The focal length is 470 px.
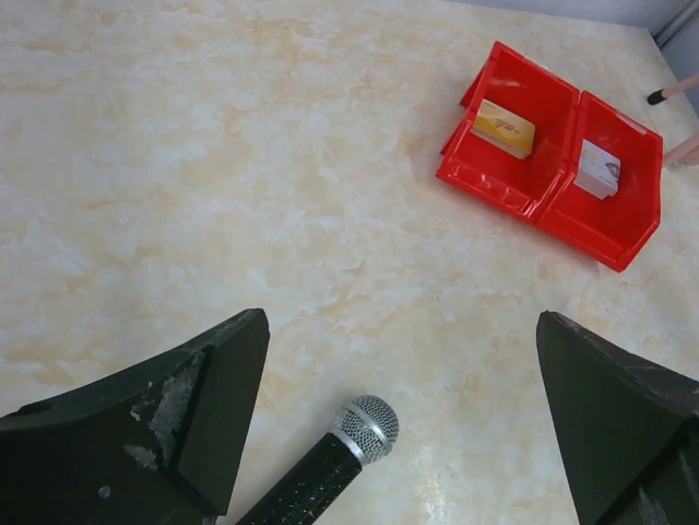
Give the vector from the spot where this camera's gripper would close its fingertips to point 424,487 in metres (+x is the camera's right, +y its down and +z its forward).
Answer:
(0.047, 0.169, 0.242)

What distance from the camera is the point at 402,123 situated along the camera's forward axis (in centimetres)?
55.1

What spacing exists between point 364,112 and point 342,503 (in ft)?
1.316

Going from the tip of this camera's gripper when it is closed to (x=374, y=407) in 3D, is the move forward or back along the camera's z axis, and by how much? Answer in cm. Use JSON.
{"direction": "forward", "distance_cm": 21.5}

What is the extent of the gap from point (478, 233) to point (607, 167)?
0.211 metres

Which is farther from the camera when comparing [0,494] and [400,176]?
[400,176]

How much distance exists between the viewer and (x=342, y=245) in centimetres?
46.6

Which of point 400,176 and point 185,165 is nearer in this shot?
point 185,165

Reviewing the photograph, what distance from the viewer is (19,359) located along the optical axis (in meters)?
0.366

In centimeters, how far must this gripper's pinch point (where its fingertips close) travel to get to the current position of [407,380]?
29.3

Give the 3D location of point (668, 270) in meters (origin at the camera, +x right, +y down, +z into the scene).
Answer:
(0.408, 0.011, 0.560)

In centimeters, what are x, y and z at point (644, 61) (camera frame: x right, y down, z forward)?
(49.9, -33.9, 74.3)

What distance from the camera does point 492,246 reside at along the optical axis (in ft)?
1.667

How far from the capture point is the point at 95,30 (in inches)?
19.76

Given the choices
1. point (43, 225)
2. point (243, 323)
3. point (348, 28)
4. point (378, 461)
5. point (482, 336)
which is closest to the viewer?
point (243, 323)

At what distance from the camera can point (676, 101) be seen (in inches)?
28.33

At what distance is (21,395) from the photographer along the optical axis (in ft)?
1.173

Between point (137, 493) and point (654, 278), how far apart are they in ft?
2.048

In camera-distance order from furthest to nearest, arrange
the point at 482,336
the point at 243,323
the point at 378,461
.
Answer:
the point at 482,336, the point at 378,461, the point at 243,323

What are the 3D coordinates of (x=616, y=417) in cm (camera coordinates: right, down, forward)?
(5.3, 3.1, 8.8)

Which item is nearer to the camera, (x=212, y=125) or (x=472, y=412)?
(x=472, y=412)

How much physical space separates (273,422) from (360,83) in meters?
0.389

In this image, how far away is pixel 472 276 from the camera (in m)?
0.487

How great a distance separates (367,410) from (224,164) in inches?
10.71

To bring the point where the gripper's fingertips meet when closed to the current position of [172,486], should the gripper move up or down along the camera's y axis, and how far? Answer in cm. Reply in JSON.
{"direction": "down", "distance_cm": 2.3}

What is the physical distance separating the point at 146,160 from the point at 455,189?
316mm

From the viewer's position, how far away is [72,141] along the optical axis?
1.462 ft
